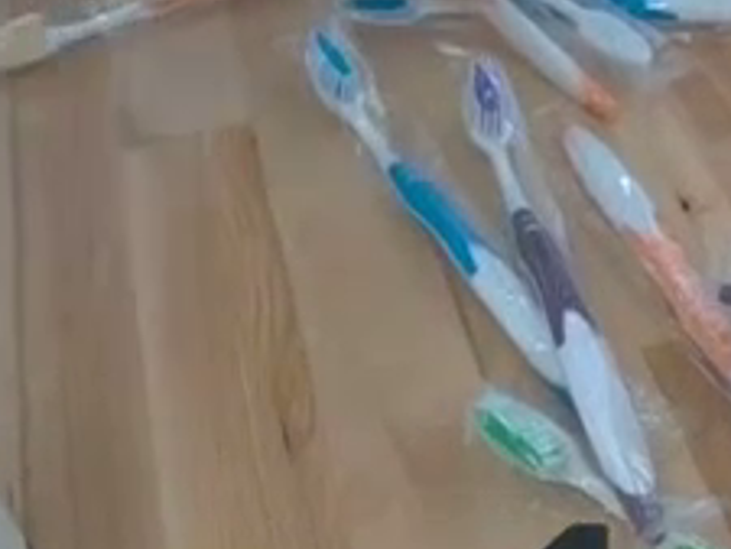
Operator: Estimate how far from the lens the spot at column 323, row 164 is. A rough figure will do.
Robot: It's roughly 0.36 m from the lens.
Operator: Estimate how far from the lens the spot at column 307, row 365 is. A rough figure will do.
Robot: It's roughly 0.30 m from the lens.
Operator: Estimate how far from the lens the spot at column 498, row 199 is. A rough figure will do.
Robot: It's roughly 0.33 m from the lens.
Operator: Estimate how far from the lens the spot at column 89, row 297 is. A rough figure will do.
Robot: It's roughly 0.34 m from the lens.
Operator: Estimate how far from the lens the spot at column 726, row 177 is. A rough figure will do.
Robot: It's roughly 0.32 m from the lens.
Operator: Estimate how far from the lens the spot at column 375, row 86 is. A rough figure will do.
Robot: It's roughly 0.38 m from the lens.
